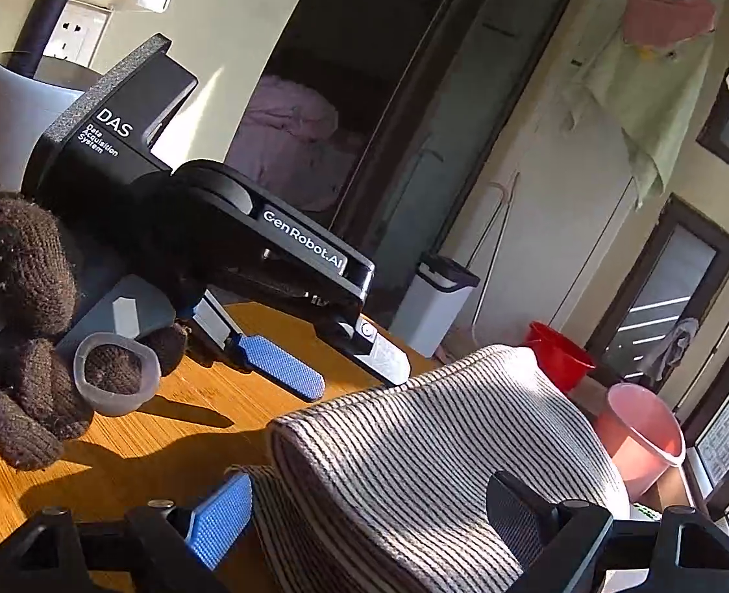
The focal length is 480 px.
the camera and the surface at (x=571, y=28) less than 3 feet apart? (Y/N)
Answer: N
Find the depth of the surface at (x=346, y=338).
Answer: The surface at (x=346, y=338) sits about 0.6 feet away.
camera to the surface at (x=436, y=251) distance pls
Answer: I'd say 7.7 feet.
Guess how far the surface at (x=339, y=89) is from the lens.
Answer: It's about 6.2 feet away.
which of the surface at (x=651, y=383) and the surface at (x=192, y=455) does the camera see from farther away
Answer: The surface at (x=651, y=383) is deeper.
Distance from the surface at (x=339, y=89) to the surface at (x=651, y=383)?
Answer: Somewhere around 6.3 feet.
